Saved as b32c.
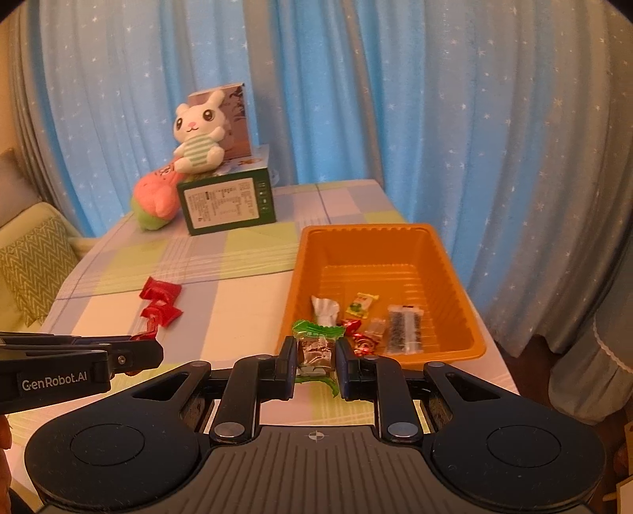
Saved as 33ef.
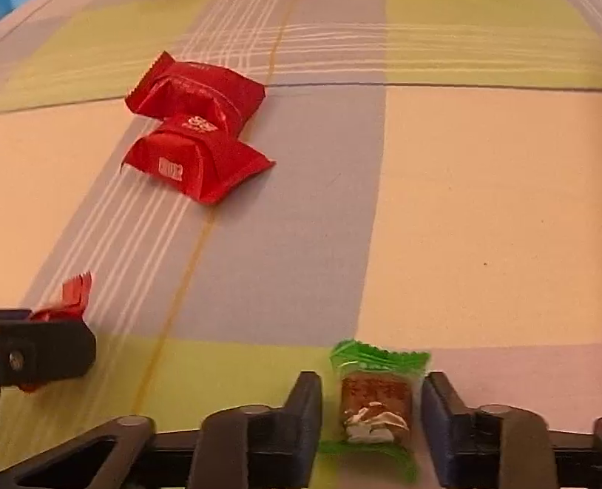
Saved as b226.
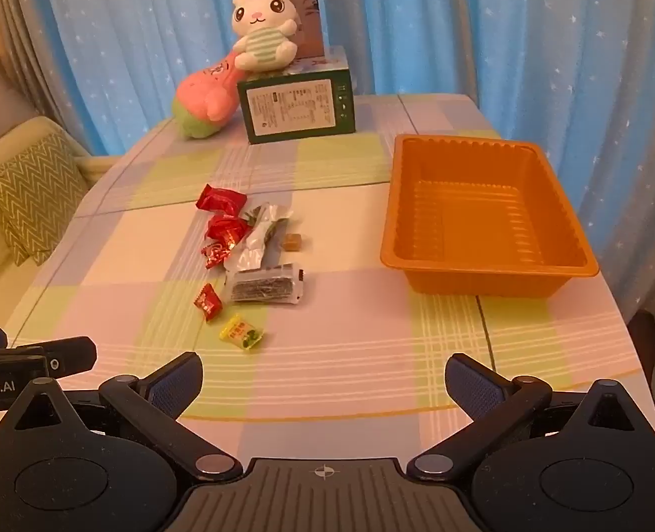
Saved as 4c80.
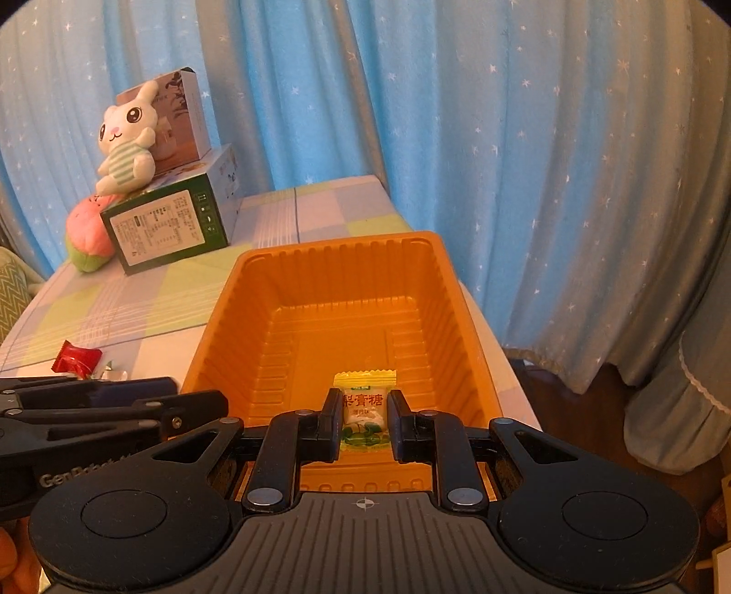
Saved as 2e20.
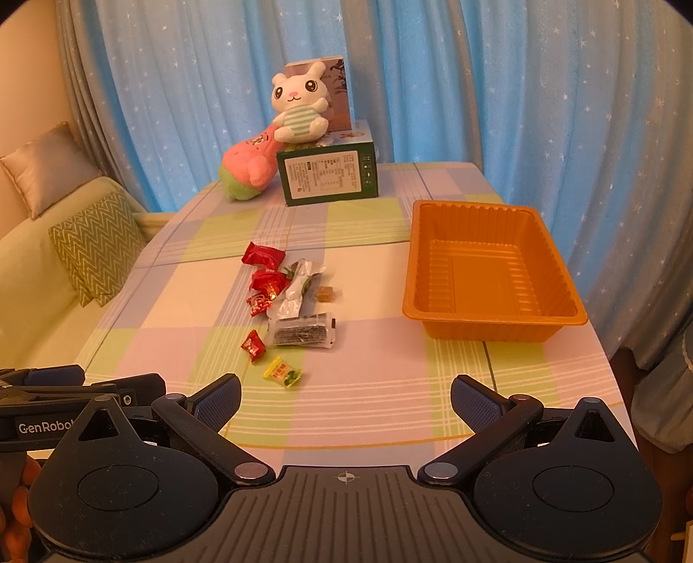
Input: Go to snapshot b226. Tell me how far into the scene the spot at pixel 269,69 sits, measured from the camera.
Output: ~608 mm
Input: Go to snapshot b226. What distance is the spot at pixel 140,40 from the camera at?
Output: ~959 mm
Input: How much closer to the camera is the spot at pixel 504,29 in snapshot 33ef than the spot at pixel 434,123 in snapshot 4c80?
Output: 328 mm
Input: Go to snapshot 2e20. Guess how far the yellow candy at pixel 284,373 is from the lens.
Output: ~357 mm
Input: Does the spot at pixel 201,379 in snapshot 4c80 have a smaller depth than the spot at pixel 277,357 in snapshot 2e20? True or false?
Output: true
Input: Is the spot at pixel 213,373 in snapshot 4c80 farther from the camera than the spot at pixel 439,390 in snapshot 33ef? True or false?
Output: true
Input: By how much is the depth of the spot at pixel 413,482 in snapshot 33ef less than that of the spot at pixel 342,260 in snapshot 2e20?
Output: 372 mm
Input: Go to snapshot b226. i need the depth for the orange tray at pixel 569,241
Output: ~334 mm
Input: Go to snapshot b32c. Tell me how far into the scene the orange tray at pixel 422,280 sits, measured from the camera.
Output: ~445 mm
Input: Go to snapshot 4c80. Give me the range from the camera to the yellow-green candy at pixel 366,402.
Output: ~135 mm
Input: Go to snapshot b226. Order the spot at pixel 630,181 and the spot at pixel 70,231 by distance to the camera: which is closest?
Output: the spot at pixel 70,231
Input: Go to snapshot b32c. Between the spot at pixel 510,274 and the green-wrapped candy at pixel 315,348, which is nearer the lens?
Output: the green-wrapped candy at pixel 315,348
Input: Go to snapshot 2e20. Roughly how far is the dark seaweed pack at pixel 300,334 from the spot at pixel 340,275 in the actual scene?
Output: ~140 mm
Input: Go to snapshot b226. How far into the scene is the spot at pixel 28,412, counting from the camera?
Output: ~60 mm
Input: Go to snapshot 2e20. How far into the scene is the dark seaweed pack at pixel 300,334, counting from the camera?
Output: ~388 mm
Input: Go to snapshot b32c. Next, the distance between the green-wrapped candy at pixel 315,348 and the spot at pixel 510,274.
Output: ~1148 mm
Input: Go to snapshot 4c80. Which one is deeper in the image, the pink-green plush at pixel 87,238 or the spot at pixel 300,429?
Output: the pink-green plush at pixel 87,238
